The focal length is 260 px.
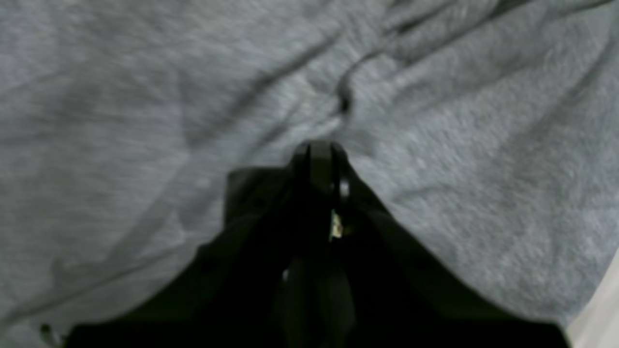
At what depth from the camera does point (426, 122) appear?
0.455ft

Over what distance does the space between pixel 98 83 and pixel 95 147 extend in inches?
1.10

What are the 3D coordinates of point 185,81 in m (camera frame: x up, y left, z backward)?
(0.044, 0.059, -0.120)

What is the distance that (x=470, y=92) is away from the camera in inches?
5.59

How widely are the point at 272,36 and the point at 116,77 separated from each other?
0.071m

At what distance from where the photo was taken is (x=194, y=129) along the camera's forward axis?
0.122 metres

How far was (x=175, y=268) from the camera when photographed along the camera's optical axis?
0.118 m

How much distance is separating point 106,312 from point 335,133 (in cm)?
13.5

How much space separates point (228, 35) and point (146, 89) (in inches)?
1.74

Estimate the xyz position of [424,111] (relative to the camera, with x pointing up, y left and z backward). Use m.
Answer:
(0.034, -0.058, -0.138)

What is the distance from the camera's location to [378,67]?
0.128 m

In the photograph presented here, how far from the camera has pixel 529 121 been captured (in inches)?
5.71

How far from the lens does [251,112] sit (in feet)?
0.416

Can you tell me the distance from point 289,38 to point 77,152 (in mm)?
106

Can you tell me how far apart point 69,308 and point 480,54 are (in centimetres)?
23.4

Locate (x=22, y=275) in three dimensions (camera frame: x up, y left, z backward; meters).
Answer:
(-0.042, 0.124, -0.109)

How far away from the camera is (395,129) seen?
136mm

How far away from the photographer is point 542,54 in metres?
0.143
